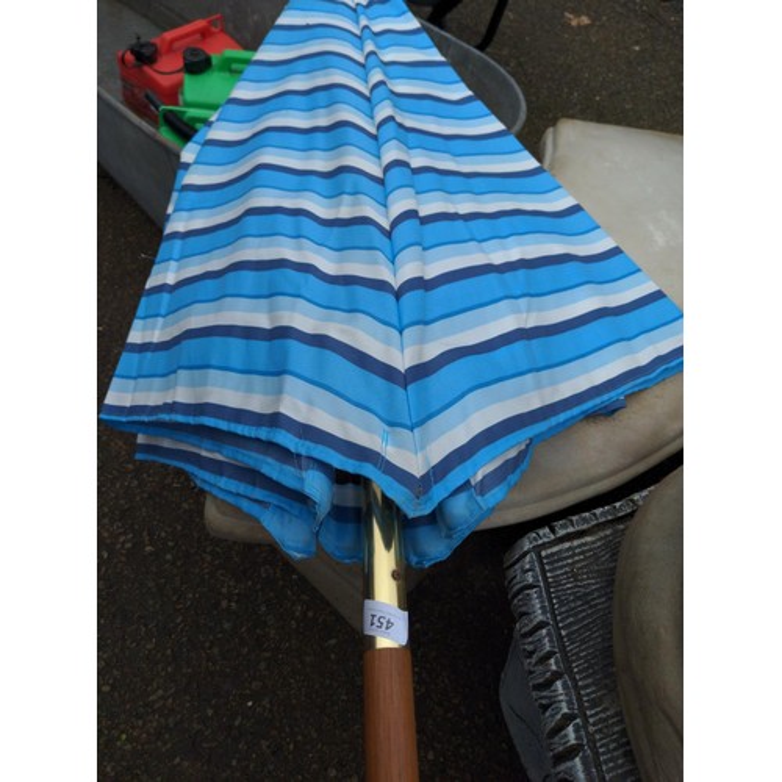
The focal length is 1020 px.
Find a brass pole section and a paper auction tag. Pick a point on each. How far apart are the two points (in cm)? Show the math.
Brass pole section: at (382, 559), depth ≈ 87.9 cm
Paper auction tag: at (385, 621), depth ≈ 82.2 cm
Gap across the image ≈ 4.1 cm
Depth gap = 87.9 − 82.2 = 5.7 cm
Straight-line distance = √(gap across the image² + depth gap²) = √(4.1² + 5.7²) = 7.0 cm
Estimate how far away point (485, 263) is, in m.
1.05
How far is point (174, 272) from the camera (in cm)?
107.5
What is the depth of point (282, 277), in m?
0.99
